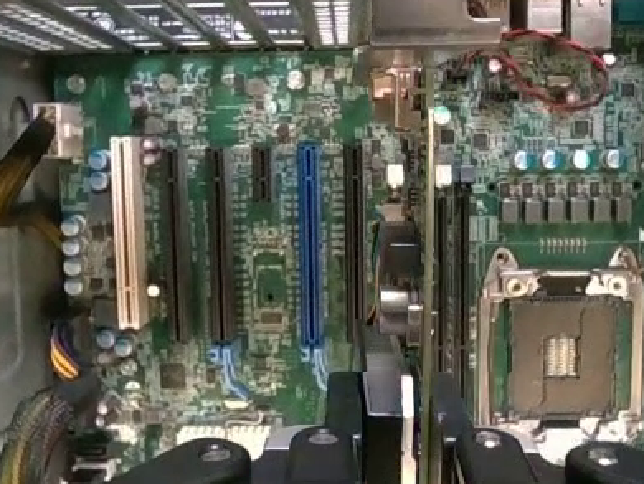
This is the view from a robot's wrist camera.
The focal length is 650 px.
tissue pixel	No tissue visible
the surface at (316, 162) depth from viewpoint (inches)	11
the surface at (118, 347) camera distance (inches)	12
